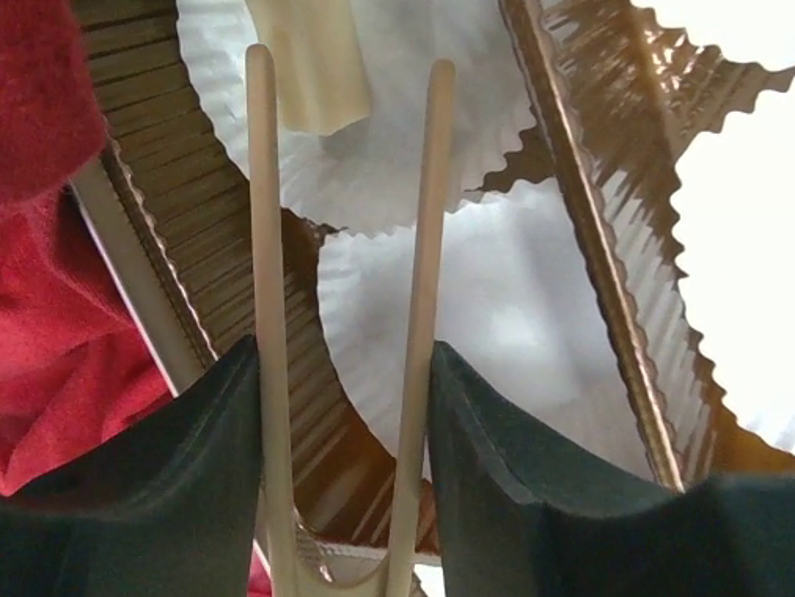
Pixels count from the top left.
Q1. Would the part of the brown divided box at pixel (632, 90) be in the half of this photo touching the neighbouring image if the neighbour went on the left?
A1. no

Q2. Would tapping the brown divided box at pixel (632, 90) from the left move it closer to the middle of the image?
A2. no

